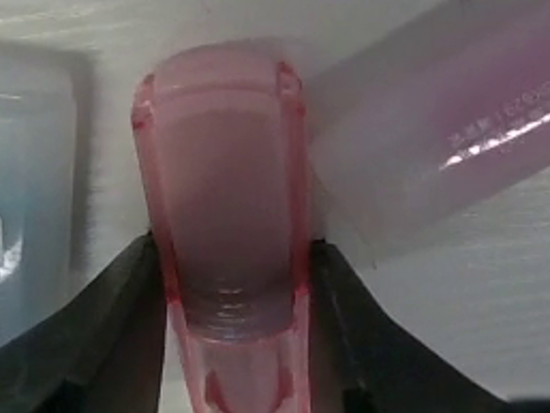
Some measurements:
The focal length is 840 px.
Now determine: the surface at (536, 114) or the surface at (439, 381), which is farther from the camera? The surface at (536, 114)
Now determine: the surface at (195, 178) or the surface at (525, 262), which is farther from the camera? The surface at (525, 262)
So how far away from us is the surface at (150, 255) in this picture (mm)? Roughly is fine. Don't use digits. One hundred thirty-three millimetres
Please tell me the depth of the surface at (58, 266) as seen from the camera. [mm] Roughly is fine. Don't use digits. One hundred forty-three millimetres
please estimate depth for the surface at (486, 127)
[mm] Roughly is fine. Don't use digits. One hundred thirty-four millimetres
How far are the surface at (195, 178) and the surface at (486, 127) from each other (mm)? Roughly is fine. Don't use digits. Forty-seven millimetres
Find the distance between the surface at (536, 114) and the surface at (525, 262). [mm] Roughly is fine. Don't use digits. Thirty-three millimetres
